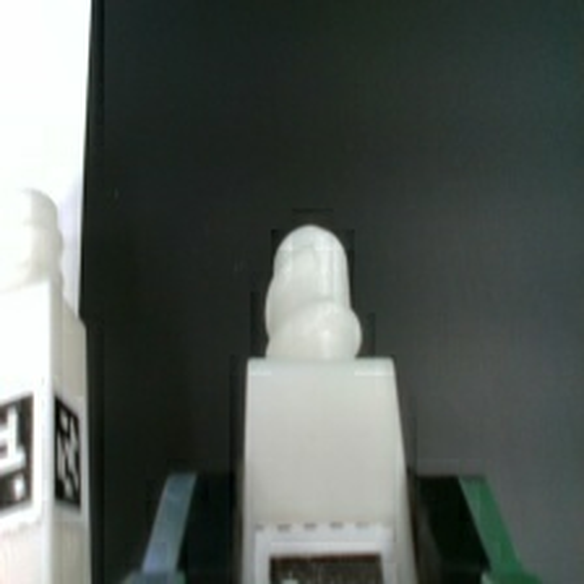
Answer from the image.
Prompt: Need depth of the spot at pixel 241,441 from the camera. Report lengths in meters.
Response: About 0.157 m.

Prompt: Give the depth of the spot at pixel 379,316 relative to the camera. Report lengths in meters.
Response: About 0.172 m.

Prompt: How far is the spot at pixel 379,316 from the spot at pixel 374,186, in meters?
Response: About 0.036 m.

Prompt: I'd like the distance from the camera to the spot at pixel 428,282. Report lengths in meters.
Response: About 0.177 m.

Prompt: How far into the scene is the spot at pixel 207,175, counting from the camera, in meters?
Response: About 0.182 m.

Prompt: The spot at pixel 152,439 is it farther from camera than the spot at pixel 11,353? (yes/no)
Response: Yes.

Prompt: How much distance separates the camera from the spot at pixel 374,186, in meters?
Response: About 0.186 m.

